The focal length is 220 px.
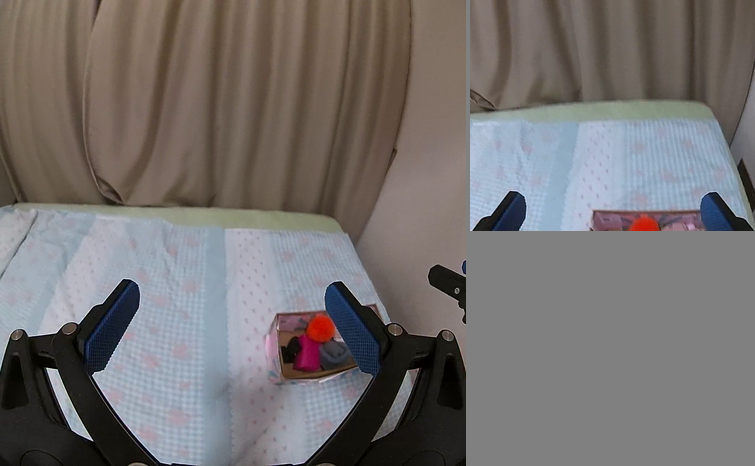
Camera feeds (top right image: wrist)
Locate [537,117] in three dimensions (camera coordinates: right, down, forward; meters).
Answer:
(-0.339, 0.007, 0.941)

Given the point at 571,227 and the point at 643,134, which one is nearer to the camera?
the point at 571,227

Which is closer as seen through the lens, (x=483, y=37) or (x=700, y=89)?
(x=483, y=37)

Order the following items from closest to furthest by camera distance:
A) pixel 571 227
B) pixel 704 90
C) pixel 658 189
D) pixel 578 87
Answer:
pixel 571 227, pixel 658 189, pixel 704 90, pixel 578 87

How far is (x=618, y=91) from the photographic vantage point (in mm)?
1015

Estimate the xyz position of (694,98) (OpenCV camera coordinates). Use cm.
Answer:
(40.6, -8.8, 102.6)

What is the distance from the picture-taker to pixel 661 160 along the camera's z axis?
70.0cm

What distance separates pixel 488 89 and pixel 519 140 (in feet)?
1.086

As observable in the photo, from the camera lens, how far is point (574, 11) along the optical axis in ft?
2.533

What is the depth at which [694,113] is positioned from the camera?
883 millimetres

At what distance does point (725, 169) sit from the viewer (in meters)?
0.637

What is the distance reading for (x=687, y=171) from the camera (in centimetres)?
65.4

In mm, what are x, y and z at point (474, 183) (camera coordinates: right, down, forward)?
(-525, 247, 674)

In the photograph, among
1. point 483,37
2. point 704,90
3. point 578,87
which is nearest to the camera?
point 483,37

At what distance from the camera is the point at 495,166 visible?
28.85 inches

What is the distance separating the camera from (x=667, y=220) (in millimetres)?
473

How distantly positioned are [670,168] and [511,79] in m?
0.792

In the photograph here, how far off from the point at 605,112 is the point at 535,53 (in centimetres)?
39.3

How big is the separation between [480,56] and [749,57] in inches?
44.68

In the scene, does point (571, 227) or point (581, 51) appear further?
point (581, 51)

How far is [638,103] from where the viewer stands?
0.959 meters

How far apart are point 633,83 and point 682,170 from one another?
0.464 metres

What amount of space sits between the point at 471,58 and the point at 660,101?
2.909ft
